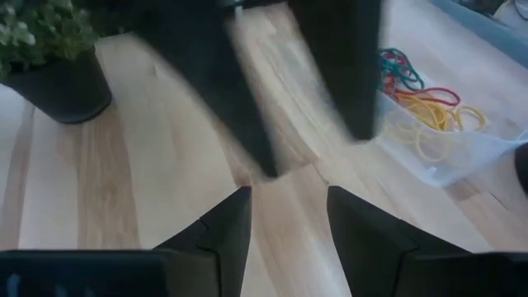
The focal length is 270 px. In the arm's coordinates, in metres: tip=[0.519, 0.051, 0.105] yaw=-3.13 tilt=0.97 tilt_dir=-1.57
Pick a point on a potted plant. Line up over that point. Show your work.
Potted plant: pixel (50, 68)
Where the gripper would land: (276, 263)
Offset right in the picture ≈ -0.186 m
Offset up in the picture ≈ 0.130 m
Picture right, in the arm's axes = (cos(yaw), sin(yaw)) = (cos(-3.13), sin(-3.13)) = (-1.000, -0.012)
Picture up, in the arm's axes = (-sin(yaw), cos(yaw)) = (0.012, -1.000)
Move = offset right × picture right + offset up × picture up = -0.186 × (-1.000, -0.012) + 0.130 × (0.012, -1.000) = (0.188, -0.128) m
Goal = tip + move = (0.519, 0.051) + (0.188, -0.128) = (0.707, -0.077) m
Distance to move = √(0.188² + (-0.128)²) = 0.227 m
Lined up to begin with (within 0.02 m)? 0.227 ≥ 0.02, so no
